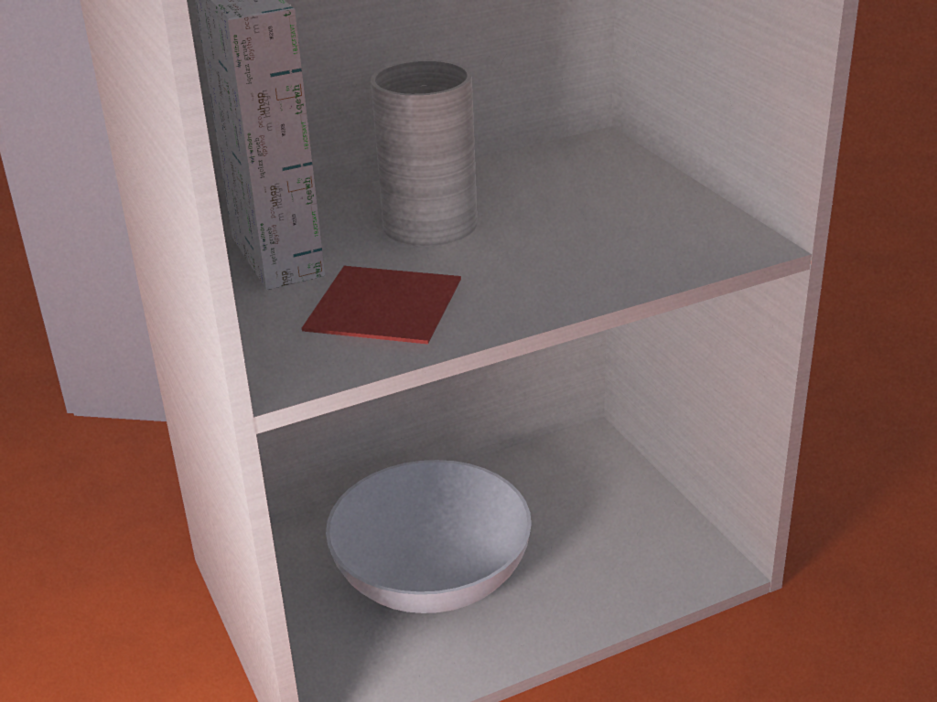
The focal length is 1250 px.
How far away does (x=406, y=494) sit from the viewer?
1.050m

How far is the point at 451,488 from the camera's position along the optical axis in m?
1.051

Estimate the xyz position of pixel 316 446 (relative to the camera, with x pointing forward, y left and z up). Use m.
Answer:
(1.049, 0.128, -0.080)

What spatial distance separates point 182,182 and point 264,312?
0.552ft

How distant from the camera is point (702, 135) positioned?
910mm

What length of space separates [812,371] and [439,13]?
0.568 meters

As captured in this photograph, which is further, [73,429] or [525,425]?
[73,429]

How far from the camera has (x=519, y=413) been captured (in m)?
1.133

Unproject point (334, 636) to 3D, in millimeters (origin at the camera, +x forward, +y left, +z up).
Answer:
(955, 102, -218)

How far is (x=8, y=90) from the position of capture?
3.457ft

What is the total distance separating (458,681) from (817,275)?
1.264 ft

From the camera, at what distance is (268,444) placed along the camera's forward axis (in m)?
1.027

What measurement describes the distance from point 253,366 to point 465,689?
12.36 inches

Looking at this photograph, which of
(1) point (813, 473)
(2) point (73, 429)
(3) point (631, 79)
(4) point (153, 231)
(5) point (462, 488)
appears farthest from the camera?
(2) point (73, 429)

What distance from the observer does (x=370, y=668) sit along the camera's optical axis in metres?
0.926

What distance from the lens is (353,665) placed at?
92.9cm

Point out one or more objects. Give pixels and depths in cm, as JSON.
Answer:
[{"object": "bowl", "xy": [428, 535], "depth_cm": 104.2}]

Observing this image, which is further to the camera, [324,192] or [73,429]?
[73,429]
